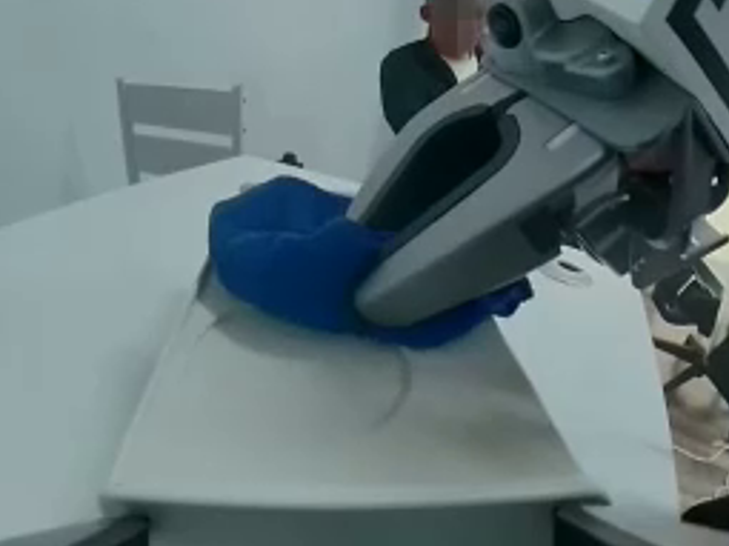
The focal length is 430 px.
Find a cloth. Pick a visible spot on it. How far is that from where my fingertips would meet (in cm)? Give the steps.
Where the fingertips would meet: pixel (376, 500), depth: about 11.0 cm
Cloth: pixel (290, 252), depth: about 16.0 cm
Ahead = object depth - fingertip depth = 16.0 - 11.0 = 5.0 cm
Right of the fingertips: about -2.9 cm
Down from the fingertips: about -7.2 cm
Total distance = sqrt(ahead^2 + right^2 + down^2) = sqrt(5.0^2 + (-2.9)^2 + (-7.2)^2) = 9.2 cm
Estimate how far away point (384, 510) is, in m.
0.101
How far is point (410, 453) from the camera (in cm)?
11.8
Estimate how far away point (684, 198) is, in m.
0.121
